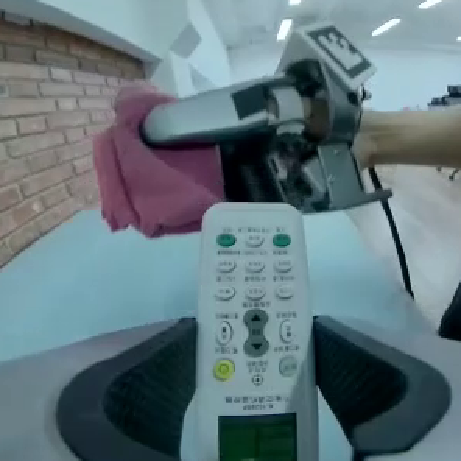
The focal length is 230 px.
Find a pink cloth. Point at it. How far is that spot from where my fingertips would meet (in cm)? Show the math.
Where the fingertips would meet: pixel (267, 313), depth: about 11.0 cm
Pink cloth: pixel (159, 192), depth: about 11.4 cm
Forward = object depth - fingertip depth = 11.4 - 11.0 = 0.4 cm
Right of the fingertips: about -5.4 cm
Down from the fingertips: about -6.0 cm
Straight-line distance = sqrt(forward^2 + right^2 + down^2) = sqrt(0.4^2 + (-5.4)^2 + (-6.0)^2) = 8.1 cm
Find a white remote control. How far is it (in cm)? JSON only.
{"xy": [256, 385], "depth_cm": 7.5}
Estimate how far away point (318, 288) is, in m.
0.275
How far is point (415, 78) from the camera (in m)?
3.722
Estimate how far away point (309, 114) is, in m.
0.156
